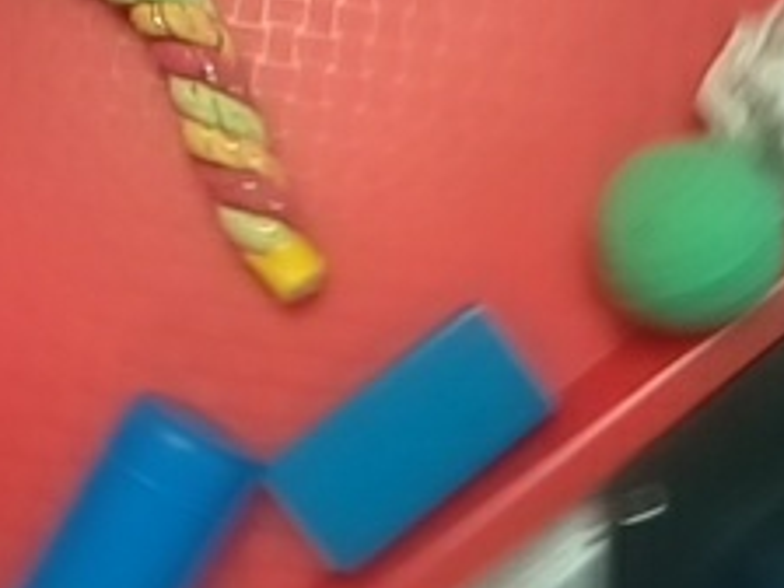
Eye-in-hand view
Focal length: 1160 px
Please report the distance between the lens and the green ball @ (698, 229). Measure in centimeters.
Somewhere near 24.5 centimeters.
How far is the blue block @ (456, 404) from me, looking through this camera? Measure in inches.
Its depth is about 10.0 inches.
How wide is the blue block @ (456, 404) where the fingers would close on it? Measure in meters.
Roughly 0.030 meters.
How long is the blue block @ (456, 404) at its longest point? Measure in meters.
Looks like 0.060 meters.
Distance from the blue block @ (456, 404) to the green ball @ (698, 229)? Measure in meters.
Roughly 0.064 meters in a straight line.
